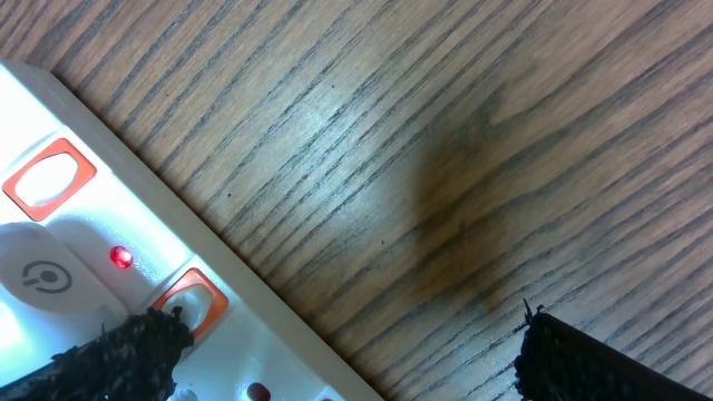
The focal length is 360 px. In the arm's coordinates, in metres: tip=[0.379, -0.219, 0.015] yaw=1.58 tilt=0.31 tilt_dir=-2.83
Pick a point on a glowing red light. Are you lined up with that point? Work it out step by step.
Glowing red light: at (123, 257)
Going straight down, the gripper lands at: (360, 295)
Gap right in the picture ~ -0.066 m
Gap up in the picture ~ 0.017 m
Picture right, in the arm's axes = (cos(yaw), sin(yaw)) = (cos(1.58), sin(1.58)) = (-0.009, 1.000)
Picture up, in the arm's axes = (-sin(yaw), cos(yaw)) = (-1.000, -0.009)
Move = gap right * picture right + gap up * picture up = -0.066 * (-0.009, 1.000) + 0.017 * (-1.000, -0.009) = (-0.016, -0.066) m
Goal = tip + move = (0.379, -0.219) + (-0.016, -0.066) = (0.363, -0.285) m
Length of the move = sqrt((-0.016)**2 + (-0.066)**2) = 0.068 m
Lined up (within 0.02 m)? 0.068 >= 0.02, so no
